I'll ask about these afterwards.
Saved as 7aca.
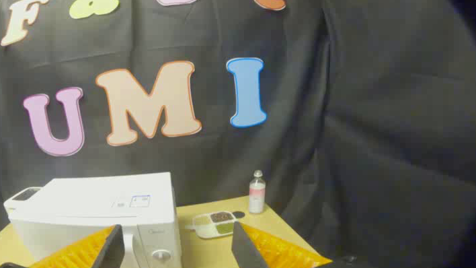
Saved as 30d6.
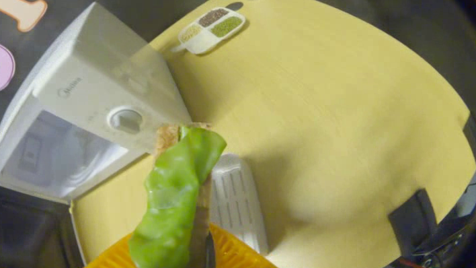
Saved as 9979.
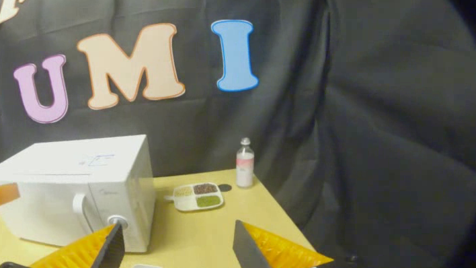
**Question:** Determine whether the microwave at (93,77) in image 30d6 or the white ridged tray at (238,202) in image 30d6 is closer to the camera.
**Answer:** Of the microwave at (93,77) in image 30d6 and the white ridged tray at (238,202) in image 30d6, the shallower in depth is the microwave.

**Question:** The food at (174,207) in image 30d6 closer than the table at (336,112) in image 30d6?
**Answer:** yep

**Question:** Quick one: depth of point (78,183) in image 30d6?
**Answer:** The distance from the camera to point (78,183) in image 30d6 is 14.4 in.

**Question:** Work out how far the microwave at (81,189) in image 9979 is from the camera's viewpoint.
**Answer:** The camera's distance to the microwave at (81,189) in image 9979 comes out to 12.2 in.

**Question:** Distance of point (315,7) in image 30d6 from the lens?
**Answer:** Seen from the camera, point (315,7) in image 30d6 lies at a depth of 13.9 in.

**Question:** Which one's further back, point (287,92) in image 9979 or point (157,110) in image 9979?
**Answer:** Of point (287,92) in image 9979 and point (157,110) in image 9979, the one farther from the camera is point (287,92) in image 9979.

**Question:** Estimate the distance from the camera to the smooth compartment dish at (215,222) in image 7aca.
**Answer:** The depth of the smooth compartment dish at (215,222) in image 7aca is 27.8 in.

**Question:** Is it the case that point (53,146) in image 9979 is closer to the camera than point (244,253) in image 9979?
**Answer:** nope

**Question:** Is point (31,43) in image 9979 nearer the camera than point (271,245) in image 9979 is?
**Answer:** nope

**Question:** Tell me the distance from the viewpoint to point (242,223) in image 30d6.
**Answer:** The camera is separated from point (242,223) in image 30d6 by 9.0 in.

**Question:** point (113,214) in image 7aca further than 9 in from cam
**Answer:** yep

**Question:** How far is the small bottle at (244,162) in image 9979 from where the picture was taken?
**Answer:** The distance from the camera to the small bottle at (244,162) in image 9979 is 28.2 in.

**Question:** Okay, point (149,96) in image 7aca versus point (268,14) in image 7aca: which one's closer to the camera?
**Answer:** Weighing point (149,96) in image 7aca against point (268,14) in image 7aca for camera distance, the nearer is point (149,96) in image 7aca.

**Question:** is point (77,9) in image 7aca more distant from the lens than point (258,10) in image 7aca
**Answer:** nope

